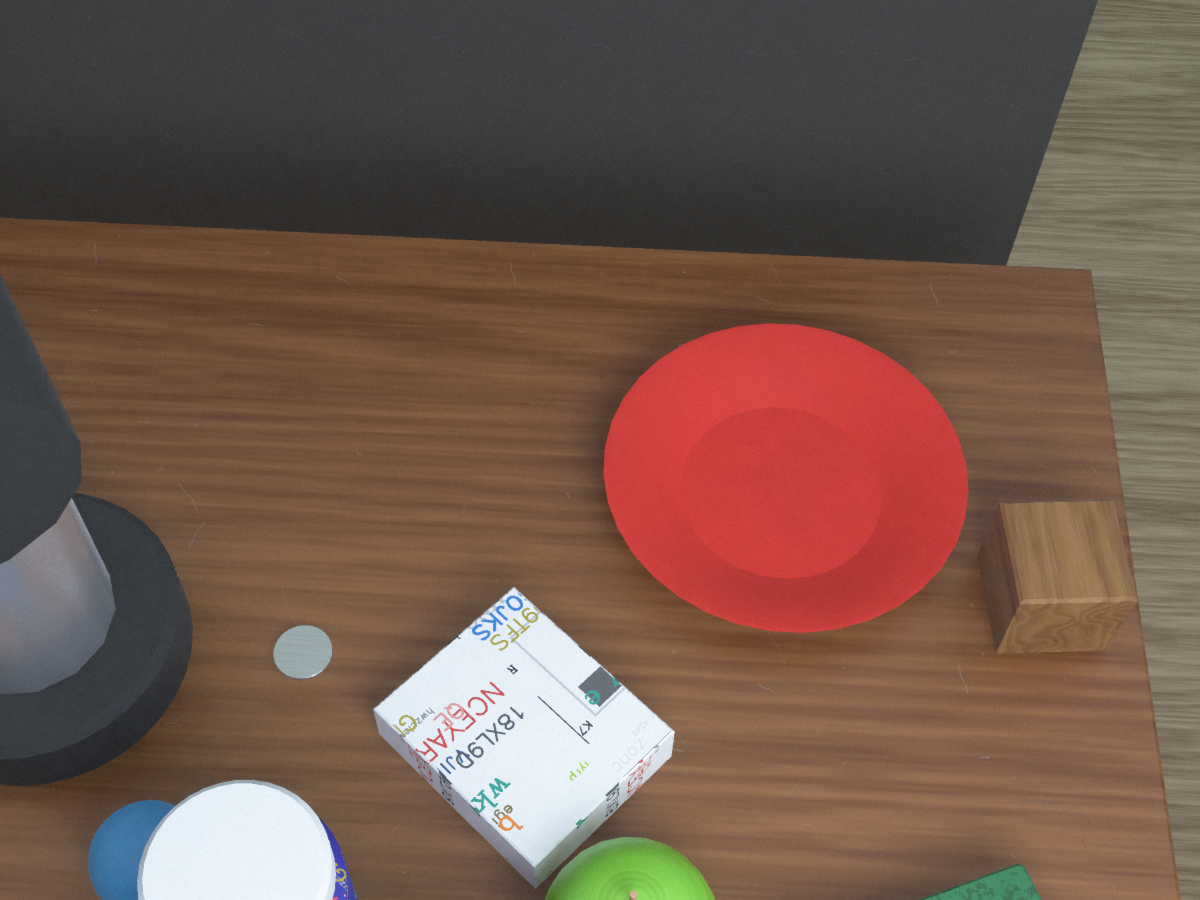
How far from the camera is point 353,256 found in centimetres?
80.4

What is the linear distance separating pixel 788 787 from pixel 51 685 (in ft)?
0.955

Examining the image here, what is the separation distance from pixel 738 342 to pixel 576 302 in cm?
8.5

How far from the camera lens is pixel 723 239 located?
3.381 ft

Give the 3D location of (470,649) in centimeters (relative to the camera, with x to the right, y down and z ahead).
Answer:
(-5.2, 8.0, 66.1)

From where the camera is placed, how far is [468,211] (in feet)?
3.348

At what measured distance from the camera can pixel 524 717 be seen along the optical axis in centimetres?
64.6

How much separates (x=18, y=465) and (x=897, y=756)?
1.175ft

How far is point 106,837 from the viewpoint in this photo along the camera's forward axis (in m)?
0.604

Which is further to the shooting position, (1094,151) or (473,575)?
(1094,151)

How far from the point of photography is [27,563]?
57.8cm

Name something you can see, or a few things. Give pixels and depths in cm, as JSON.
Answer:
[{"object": "coin", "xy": [303, 652], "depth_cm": 68.7}, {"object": "block", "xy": [1055, 576], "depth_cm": 66.0}]

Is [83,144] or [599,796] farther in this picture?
[83,144]

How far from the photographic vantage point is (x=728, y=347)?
2.474ft

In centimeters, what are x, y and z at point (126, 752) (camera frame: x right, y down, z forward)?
(-19.0, 12.1, 66.4)

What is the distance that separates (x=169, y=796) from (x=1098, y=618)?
377mm

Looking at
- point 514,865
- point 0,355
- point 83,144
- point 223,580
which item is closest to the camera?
point 0,355

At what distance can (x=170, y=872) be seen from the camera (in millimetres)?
510
